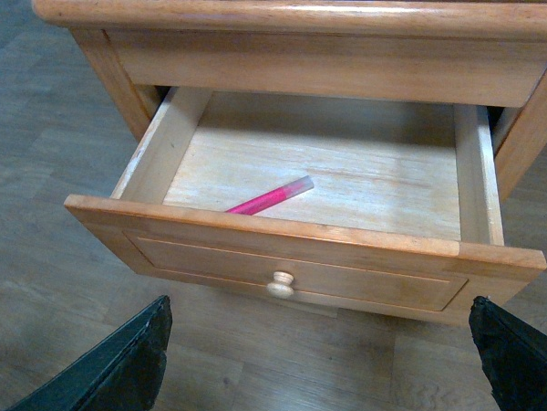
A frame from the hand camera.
Would you say the pink marker at [270, 195] is left or right of the gripper? Answer: Left.
Estimate how much forward motion is left before the fingertips come level with the drawer at [306, 239]. [cm] No need to be exact. Write numbers in words. Answer: Fifteen centimetres.
What is the forward (approach-axis) distance from the jaw tips to the pink marker at [270, 195]? [cm] No need to be exact. Write numbers in words. Answer: Twenty-nine centimetres.
Hey, is the hand aimed at the drawer at [306, 239] to within about 3 centimetres? (Y/N) Answer: N.
